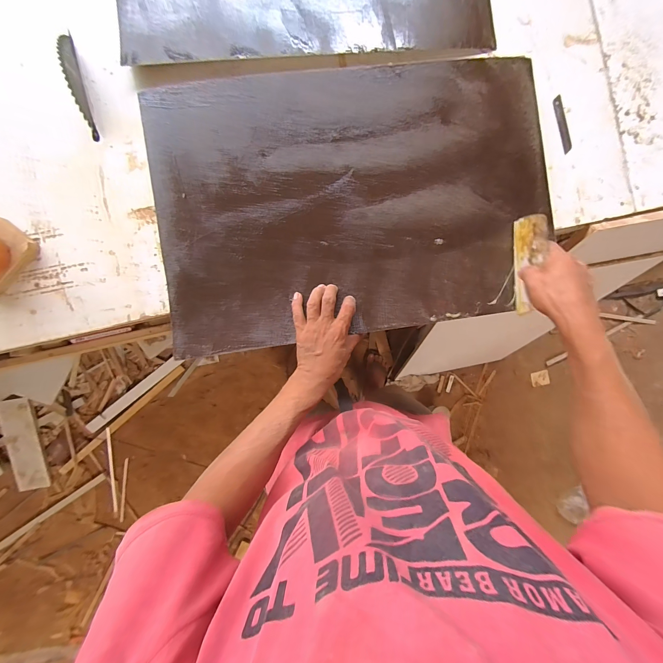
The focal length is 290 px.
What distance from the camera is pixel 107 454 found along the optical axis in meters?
1.172

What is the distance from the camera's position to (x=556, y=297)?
0.339 metres

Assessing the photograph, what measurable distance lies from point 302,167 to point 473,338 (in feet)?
3.550

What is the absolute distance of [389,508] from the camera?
0.251 meters

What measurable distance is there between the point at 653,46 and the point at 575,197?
0.307 metres

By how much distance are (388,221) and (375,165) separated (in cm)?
8.7

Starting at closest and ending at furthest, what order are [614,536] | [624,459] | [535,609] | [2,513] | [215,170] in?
[535,609] → [614,536] → [624,459] → [215,170] → [2,513]

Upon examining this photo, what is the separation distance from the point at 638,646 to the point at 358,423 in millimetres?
266

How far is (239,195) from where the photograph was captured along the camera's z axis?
42.9 cm

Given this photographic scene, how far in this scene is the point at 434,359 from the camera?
1312mm

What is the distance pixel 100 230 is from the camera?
453 mm

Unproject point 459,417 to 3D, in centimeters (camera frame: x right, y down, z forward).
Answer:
(59.9, 40.4, 135.0)

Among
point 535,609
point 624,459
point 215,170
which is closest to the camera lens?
point 535,609

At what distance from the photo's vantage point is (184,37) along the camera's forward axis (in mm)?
450

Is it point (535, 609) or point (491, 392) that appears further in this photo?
point (491, 392)

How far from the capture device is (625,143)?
0.517 m

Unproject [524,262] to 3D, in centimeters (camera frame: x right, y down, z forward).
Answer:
(28.6, -10.2, 42.5)

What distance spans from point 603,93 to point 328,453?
764mm

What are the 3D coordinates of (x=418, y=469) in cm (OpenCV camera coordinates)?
(8.8, 14.1, 29.3)

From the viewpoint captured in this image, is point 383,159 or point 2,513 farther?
point 2,513

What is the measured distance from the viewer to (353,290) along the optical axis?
0.448 metres

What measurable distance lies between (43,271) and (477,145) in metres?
0.703

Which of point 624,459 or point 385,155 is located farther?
point 385,155
